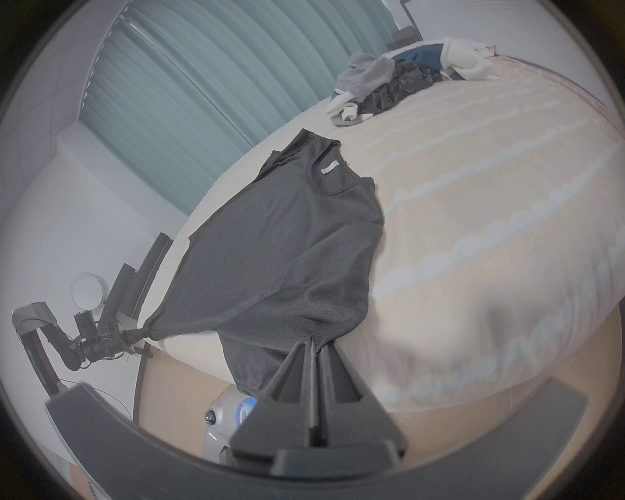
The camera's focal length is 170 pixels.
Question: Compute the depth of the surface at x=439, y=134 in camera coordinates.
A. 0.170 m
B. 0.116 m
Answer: A

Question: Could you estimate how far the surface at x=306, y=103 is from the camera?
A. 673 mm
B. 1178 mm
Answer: B

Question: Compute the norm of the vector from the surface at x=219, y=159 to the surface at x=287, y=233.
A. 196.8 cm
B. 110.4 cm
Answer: A

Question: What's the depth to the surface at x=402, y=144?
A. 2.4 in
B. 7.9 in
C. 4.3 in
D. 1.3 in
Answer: B

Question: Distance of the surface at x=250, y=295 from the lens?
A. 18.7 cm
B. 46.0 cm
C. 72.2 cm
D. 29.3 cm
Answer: A

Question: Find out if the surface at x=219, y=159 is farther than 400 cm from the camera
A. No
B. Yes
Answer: A

